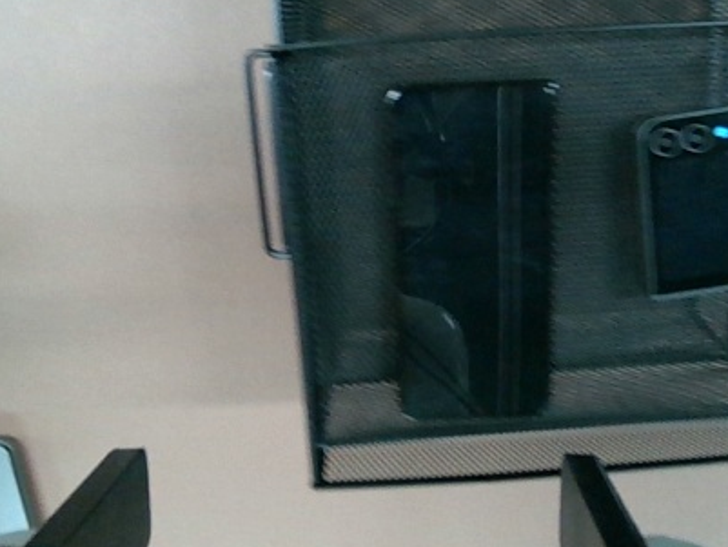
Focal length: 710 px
Suppose the gripper extends 0.2 metres forward. Do the fingertips end up short of the point level with the long black slab phone at x=476, y=248? (Y/N)
Answer: N
Which way along the image's horizontal axis does the long black slab phone at x=476, y=248 need to go to meet the squarish black phone at x=727, y=197? Reply with left or right.
Answer: right
